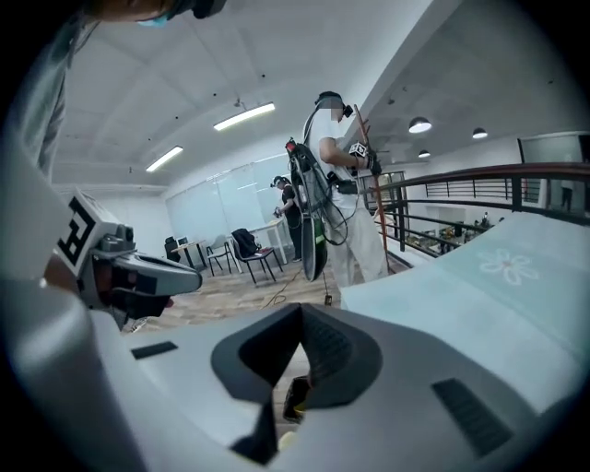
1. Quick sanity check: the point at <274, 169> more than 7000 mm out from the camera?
No
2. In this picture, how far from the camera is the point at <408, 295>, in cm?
About 19.7 cm
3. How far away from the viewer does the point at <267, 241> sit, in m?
About 3.372 m
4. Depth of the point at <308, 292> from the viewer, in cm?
About 148.2 cm
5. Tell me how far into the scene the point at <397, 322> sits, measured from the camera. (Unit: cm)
About 15.8 cm
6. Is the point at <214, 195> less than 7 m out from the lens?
Yes
